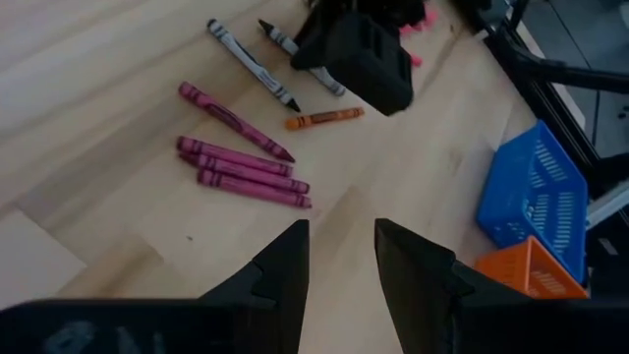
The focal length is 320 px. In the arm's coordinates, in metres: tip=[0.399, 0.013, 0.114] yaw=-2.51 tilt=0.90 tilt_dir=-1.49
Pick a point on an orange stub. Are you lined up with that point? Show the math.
Orange stub: at (324, 118)
Where the gripper would land if it went straight down: (232, 268)
Error right in the picture ~ 0.060 m
Error up in the picture ~ 0.123 m
Picture right, in the arm's axes = (cos(yaw), sin(yaw)) = (cos(-2.51), sin(-2.51)) = (-0.807, -0.590)
Picture up, in the arm's axes = (-sin(yaw), cos(yaw)) = (0.590, -0.807)
Move = error right * picture right + error up * picture up = 0.060 * (-0.807, -0.590) + 0.123 * (0.590, -0.807) = (0.024, -0.135) m
New position = tip + move = (0.399, 0.013) + (0.024, -0.135) = (0.423, -0.122) m
Length of the move = sqrt(0.024**2 + (-0.135)**2) = 0.137 m
Lined up (within 0.02 m)? 0.137 >= 0.02, so no
